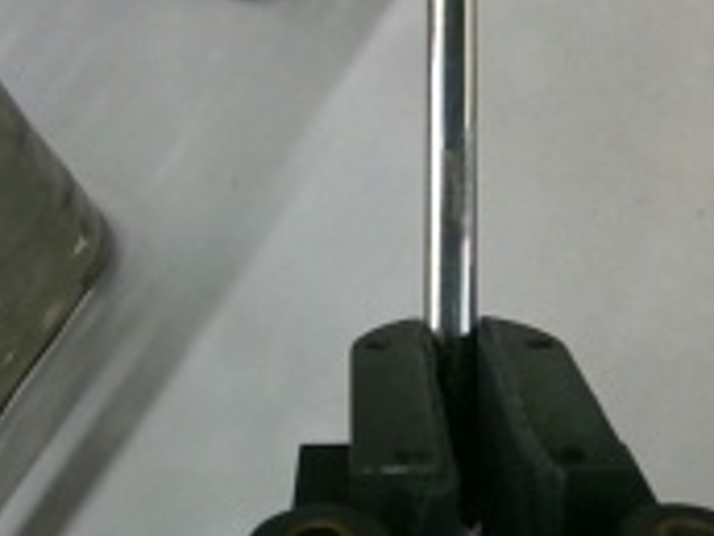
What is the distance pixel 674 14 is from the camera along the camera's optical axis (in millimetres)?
204

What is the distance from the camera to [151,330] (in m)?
0.19

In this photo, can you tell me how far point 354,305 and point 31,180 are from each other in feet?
0.23

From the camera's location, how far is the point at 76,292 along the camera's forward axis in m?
0.18

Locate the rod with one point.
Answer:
(450, 85)

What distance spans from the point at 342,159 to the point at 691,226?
0.07 meters

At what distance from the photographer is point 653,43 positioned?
0.661 ft

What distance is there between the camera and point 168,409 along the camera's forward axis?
0.593 ft

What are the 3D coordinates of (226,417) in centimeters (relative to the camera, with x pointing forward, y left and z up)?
(18.0, 2.6, -3.0)

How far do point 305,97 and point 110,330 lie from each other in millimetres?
65

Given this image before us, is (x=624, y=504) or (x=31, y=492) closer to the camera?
(x=624, y=504)

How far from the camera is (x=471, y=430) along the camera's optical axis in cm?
9.2

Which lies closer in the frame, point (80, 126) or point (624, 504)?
point (624, 504)

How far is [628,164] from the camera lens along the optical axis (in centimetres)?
19.4

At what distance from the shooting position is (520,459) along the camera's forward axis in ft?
0.25

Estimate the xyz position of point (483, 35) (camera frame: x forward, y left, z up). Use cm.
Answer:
(20.3, -2.8, 5.1)

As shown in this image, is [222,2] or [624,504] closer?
[624,504]

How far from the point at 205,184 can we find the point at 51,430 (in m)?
0.06
